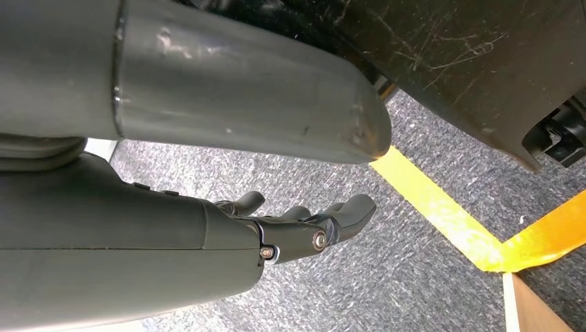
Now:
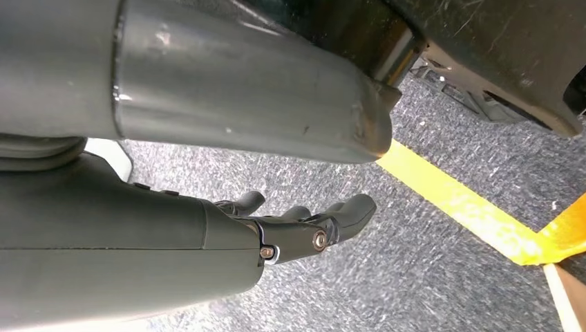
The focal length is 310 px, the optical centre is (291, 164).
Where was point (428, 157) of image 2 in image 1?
[413, 159]
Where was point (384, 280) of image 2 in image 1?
[356, 270]
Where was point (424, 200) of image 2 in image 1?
[404, 200]
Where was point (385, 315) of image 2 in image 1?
[353, 302]
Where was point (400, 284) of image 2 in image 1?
[370, 275]
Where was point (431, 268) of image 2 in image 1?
[401, 264]
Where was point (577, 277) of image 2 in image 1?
[531, 287]
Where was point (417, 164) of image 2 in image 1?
[400, 164]
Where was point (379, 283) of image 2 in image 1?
[351, 272]
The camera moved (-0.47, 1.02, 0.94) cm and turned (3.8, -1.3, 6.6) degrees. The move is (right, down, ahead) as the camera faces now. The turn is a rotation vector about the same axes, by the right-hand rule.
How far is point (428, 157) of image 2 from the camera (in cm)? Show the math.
In image 1: (413, 159)
Lens distortion: small
Without the rotation = (413, 159) rotated by (-3.8, 1.3, -6.6) degrees = (421, 165)
Disparity in y = 165 − 157 = 8 px, too small to triangulate
Depth by eye ≈ 37.0 cm
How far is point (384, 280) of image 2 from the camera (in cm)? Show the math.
In image 1: (356, 270)
Lens distortion: small
Without the rotation = (356, 270) rotated by (-3.8, 1.3, -6.6) degrees = (378, 285)
Disparity in x = 378 − 384 = -6 px, too small to triangulate
Depth by eye ≈ 40.0 cm
